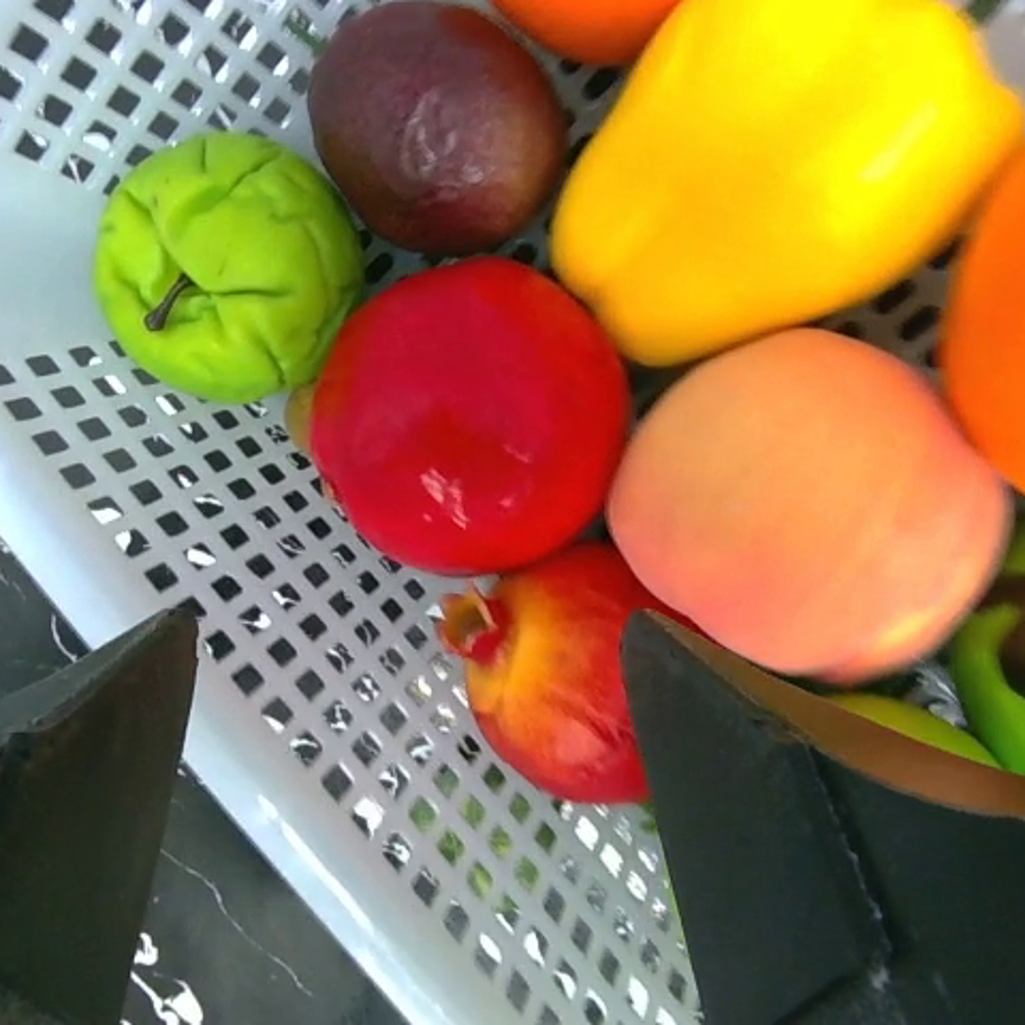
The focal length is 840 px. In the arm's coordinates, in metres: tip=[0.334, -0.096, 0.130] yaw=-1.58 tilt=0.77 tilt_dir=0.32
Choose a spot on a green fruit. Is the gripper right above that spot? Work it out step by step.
Green fruit: at (229, 272)
Spot straight below the gripper: (476, 571)
Offset right in the image: about -0.058 m
Offset up in the image: about 0.070 m
Image right, in the arm's axes = (cos(yaw), sin(yaw)) = (cos(-1.58), sin(-1.58)) = (-0.009, -1.000)
Image up, in the arm's axes = (-sin(yaw), cos(yaw)) = (1.000, -0.009)
Move = offset right * image right + offset up * image up = -0.058 * (-0.009, -1.000) + 0.070 * (1.000, -0.009) = (0.071, 0.057) m
Target = tip + move = (0.334, -0.096) + (0.071, 0.057) = (0.405, -0.039) m
Distance to move = sqrt(0.071^2 + 0.057^2) = 0.091 m
Lined up (within 0.02 m)? 0.091 >= 0.02, so no
